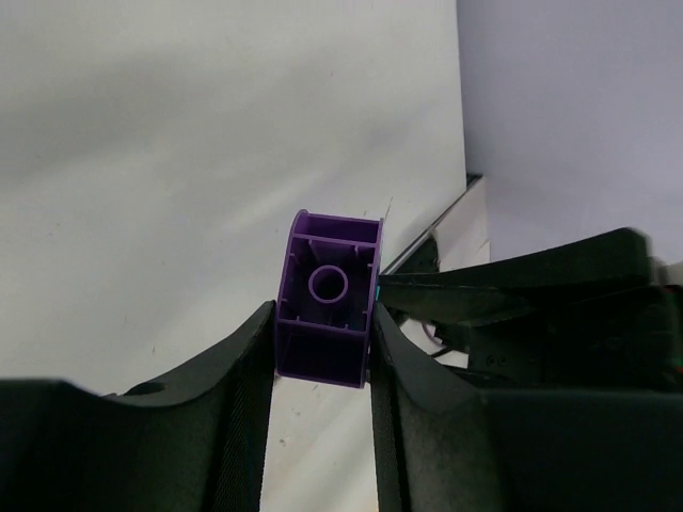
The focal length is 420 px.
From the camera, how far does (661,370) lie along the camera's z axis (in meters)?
0.139

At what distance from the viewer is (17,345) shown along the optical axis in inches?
9.65

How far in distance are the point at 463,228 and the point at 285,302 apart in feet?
1.980

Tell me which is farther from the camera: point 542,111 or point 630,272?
point 542,111

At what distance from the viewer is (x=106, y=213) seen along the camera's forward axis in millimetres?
269

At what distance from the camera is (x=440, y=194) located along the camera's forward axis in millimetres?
628

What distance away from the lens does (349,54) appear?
0.418 meters

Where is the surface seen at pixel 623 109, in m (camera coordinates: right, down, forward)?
(0.370, -0.195, 0.539)

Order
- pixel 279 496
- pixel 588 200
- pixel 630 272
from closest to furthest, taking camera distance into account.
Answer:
pixel 630 272, pixel 279 496, pixel 588 200

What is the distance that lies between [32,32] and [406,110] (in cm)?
38.8

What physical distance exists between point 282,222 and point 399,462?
336 millimetres

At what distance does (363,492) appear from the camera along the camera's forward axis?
2.059 ft

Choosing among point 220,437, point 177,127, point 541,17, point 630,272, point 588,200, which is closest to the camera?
point 220,437

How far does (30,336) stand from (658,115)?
687mm

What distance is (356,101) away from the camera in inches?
17.32

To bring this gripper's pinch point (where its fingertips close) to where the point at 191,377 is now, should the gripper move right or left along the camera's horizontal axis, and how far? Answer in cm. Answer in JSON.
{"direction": "left", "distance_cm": 2.3}

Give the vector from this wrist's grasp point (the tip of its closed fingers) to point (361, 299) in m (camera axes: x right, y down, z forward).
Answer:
(0.014, -0.003, 0.004)

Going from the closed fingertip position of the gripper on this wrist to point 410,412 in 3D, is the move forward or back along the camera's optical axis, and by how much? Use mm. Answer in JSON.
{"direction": "back", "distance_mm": 87}

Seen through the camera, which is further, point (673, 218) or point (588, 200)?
point (588, 200)

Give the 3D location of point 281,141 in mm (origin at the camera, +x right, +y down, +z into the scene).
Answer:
(-52, -104, 371)

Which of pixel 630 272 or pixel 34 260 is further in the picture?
pixel 34 260

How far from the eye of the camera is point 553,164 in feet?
2.078

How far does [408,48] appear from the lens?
0.494 metres

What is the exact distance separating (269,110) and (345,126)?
104 millimetres

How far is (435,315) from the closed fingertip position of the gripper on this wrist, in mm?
85

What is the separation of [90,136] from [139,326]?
134 millimetres

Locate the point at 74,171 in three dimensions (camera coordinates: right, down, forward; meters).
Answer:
(-0.161, -0.053, 0.250)
